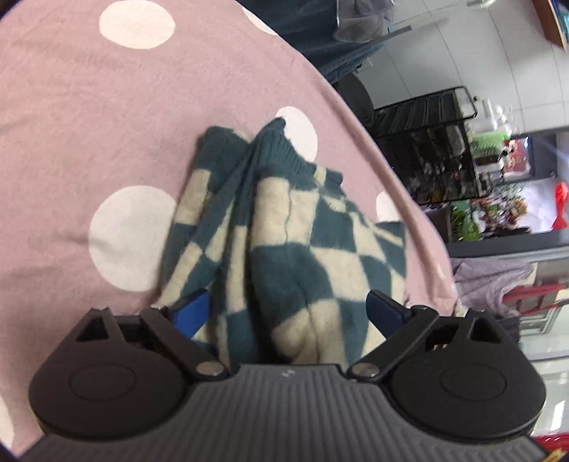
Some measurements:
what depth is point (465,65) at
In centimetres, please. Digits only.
80.7

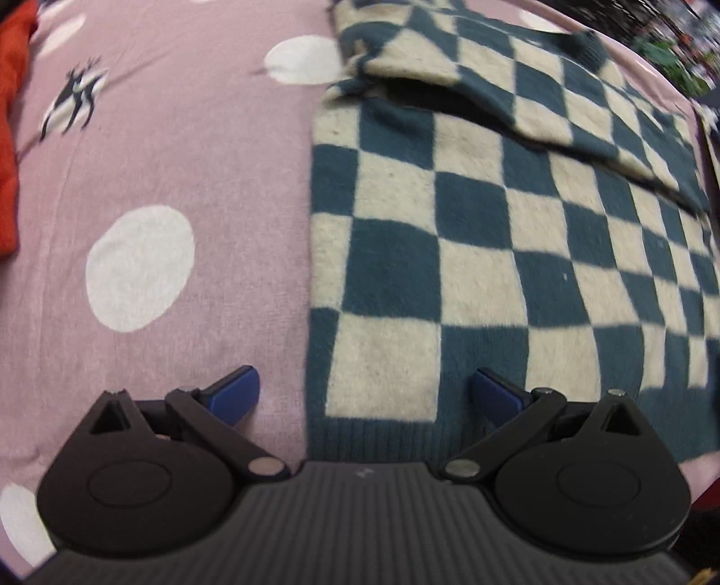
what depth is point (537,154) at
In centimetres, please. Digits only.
21.2

